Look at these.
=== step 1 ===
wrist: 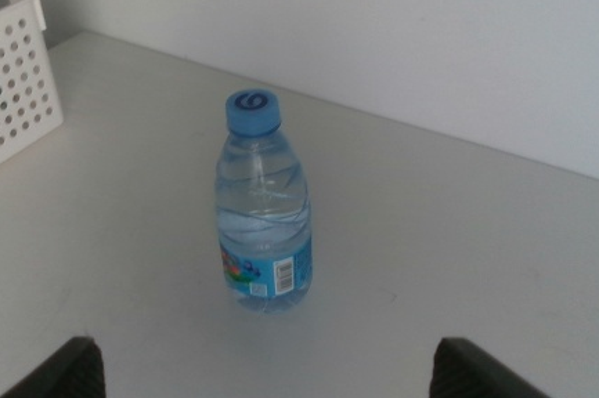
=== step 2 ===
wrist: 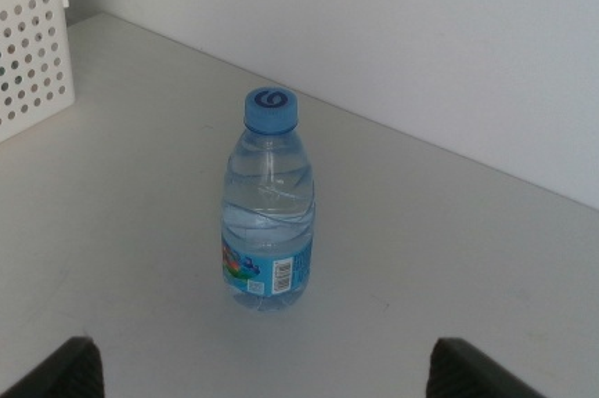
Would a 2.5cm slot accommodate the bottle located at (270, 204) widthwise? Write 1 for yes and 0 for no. 0
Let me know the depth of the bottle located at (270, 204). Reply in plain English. It's 38.4cm away.
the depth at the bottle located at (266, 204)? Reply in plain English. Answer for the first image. The depth is 37.8cm.
